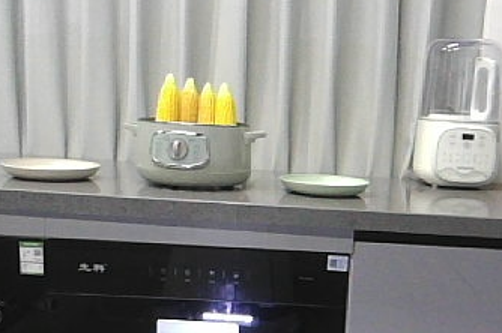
Query: To keep the white blender in view, which half of the photo should you cover, the right or left?
Result: Left
Query: Suppose a half-photo thumbnail must include the white plate located at column 35, row 170. Which half, left or right, should it show?
Result: Left
